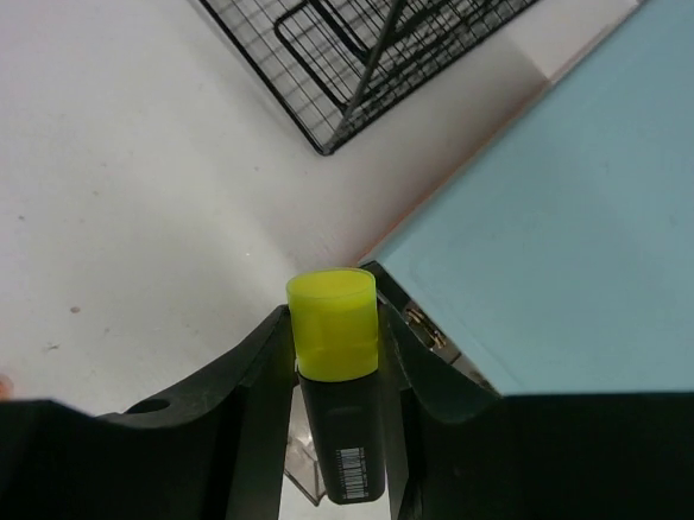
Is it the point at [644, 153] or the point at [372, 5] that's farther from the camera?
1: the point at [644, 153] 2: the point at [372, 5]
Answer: 2
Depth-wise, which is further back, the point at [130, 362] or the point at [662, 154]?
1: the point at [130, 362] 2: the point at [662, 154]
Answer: 1
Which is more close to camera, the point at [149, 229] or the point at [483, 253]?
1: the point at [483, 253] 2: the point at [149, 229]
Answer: 1
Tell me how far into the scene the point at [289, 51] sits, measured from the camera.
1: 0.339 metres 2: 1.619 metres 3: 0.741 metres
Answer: 1
